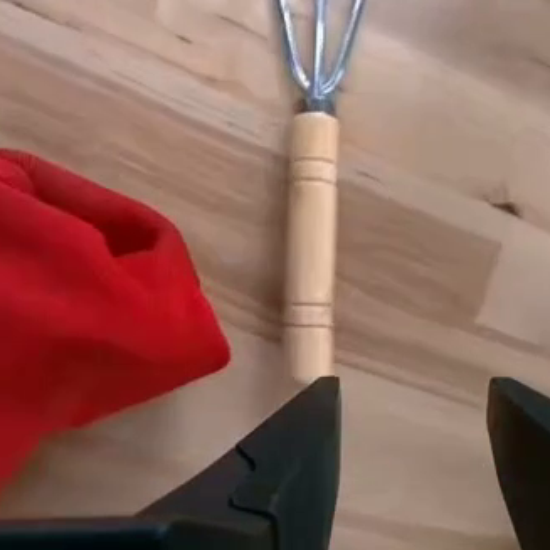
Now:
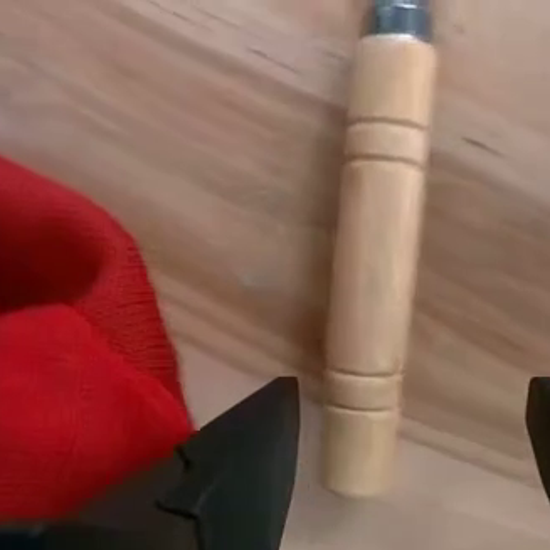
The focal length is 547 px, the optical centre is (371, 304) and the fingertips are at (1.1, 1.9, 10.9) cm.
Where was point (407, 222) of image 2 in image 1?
[330, 217]
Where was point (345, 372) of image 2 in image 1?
[298, 307]
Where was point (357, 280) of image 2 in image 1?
[300, 251]
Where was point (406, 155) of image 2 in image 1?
[326, 178]
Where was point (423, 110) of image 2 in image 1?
[333, 153]
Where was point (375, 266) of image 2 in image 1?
[311, 243]
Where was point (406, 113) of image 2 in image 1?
[325, 154]
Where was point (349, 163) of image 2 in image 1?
[292, 184]
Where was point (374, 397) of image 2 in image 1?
[319, 320]
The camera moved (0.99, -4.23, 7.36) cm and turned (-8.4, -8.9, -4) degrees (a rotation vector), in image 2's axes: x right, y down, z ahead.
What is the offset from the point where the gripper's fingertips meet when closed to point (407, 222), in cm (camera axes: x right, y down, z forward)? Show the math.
In image 1: (330, 217)
Lens distortion: small
Without the rotation = (330, 217) rotated by (8.4, 8.9, 4) degrees = (425, 132)
Parallax in y = 132 - 222 = -90 px
Pixels from centre = 132 - 304 = -172 px
Depth = (focal length * move down - pixels from centre * move ahead) / parallax = (547 * (-4.23) - (-172) * 7.36) / (-90) = (-2313.81 - (-1265.92)) / (-90) = -1047.89 / (-90) = 11.6 cm
Right of the camera = (x - centre x) * depth / focal length = (407 - 371) * 11.6 / 547 = 0.8 cm
Down from the camera = (y - centre y) * depth / focal length = (222 - 304) * 11.6 / 547 = -1.7 cm
From the fingertips = (right, down, depth) - fingertips = (0.8, -1.7, 11.6) - (1.1, 1.9, 10.9) = (-0.3, -3.6, 0.7) cm
Between the fingers? no
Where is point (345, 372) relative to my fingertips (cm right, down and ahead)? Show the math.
In image 1: (298, 307)
Lens distortion: small
Without the rotation = (298, 307) rotated by (8.4, 8.9, 4) degrees = (386, 224)
Parallax in y = 224 - 372 = -148 px
Pixels from centre = 224 - 304 = -80 px
Depth = (focal length * move down - pixels from centre * move ahead) / parallax = (547 * (-4.23) - (-80) * 7.36) / (-148) = (-2313.81 - (-588.8)) / (-148) = -1725.01 / (-148) = 11.7 cm
Right of the camera = (x - centre x) * depth / focal length = (345 - 371) * 11.7 / 547 = -0.6 cm
Down from the camera = (y - centre y) * depth / focal length = (372 - 304) * 11.7 / 547 = 1.5 cm
From the fingertips = (right, down, depth) - fingertips = (-0.6, 1.5, 11.7) - (1.1, 1.9, 10.9) = (-1.7, -0.4, 0.8) cm
Between the fingers? maybe
